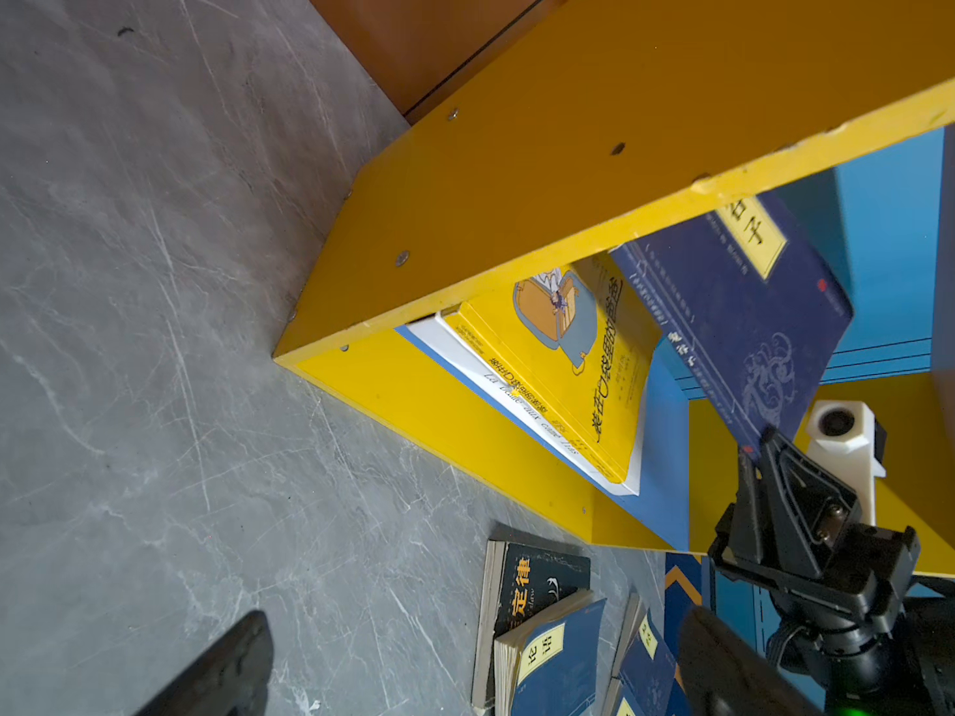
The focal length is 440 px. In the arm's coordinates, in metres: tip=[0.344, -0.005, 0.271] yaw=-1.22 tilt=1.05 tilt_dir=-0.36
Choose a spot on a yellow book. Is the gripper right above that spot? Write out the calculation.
Yellow book: pixel (566, 338)
Where the gripper would land: (141, 554)
Offset right in the picture ≈ 0.177 m
Offset up in the picture ≈ 0.130 m
Picture right, in the arm's axes = (cos(yaw), sin(yaw)) = (cos(-1.22), sin(-1.22)) = (0.344, -0.939)
Picture up, in the arm's axes = (-sin(yaw), cos(yaw)) = (0.939, 0.344)
Move = offset right × picture right + offset up × picture up = 0.177 × (0.344, -0.939) + 0.130 × (0.939, 0.344) = (0.183, -0.121) m
Target = tip + move = (0.344, -0.005) + (0.183, -0.121) = (0.527, -0.126) m
Distance to move = √(0.183² + (-0.121)²) = 0.219 m
Lined up (within 0.02 m)? 0.219 ≥ 0.02, so no
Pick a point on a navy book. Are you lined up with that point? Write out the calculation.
Navy book: pixel (744, 297)
Where the gripper would land: (141, 554)
Offset right in the picture ≈ 0.201 m
Offset up in the picture ≈ 0.134 m
Picture right, in the arm's axes = (cos(yaw), sin(yaw)) = (cos(-1.22), sin(-1.22)) = (0.344, -0.939)
Picture up, in the arm's axes = (-sin(yaw), cos(yaw)) = (0.939, 0.344)
Move = offset right × picture right + offset up × picture up = 0.201 × (0.344, -0.939) + 0.134 × (0.939, 0.344) = (0.195, -0.143) m
Target = tip + move = (0.344, -0.005) + (0.195, -0.143) = (0.539, -0.148) m
Distance to move = √(0.195² + (-0.143)²) = 0.242 m
Lined up (within 0.02 m)? 0.242 ≥ 0.02, so no
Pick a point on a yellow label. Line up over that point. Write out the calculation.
Yellow label: pixel (753, 229)
Where the gripper would land: (141, 554)
Offset right in the picture ≈ 0.205 m
Offset up in the picture ≈ 0.174 m
Picture right, in the arm's axes = (cos(yaw), sin(yaw)) = (cos(-1.22), sin(-1.22)) = (0.344, -0.939)
Picture up, in the arm's axes = (-sin(yaw), cos(yaw)) = (0.939, 0.344)
Move = offset right × picture right + offset up × picture up = 0.205 × (0.344, -0.939) + 0.174 × (0.939, 0.344) = (0.234, -0.133) m
Target = tip + move = (0.344, -0.005) + (0.234, -0.133) = (0.578, -0.138) m
Distance to move = √(0.234² + (-0.133)²) = 0.269 m
Already lined up (within 0.02 m)? 0.269 ≥ 0.02, so no
